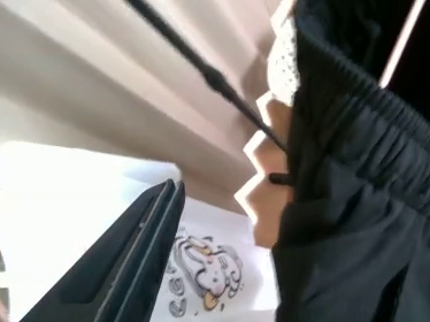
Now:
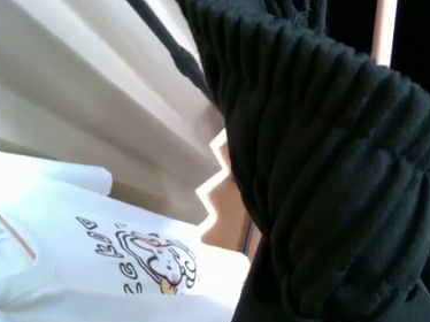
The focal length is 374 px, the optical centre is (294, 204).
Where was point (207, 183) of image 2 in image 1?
[244, 187]
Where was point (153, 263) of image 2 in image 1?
[200, 277]
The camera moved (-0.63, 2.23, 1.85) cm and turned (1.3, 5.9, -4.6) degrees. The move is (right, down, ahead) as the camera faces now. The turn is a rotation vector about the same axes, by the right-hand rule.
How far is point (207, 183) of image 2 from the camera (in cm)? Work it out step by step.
In image 1: (244, 187)
Lens distortion: small
Corrected for the turn = (244, 187) rotated by (-1.3, -5.9, 4.6) degrees = (205, 190)
Shift in y = 190 - 183 = 7 px, too small to triangulate
Estimated depth ≈ 145.8 cm
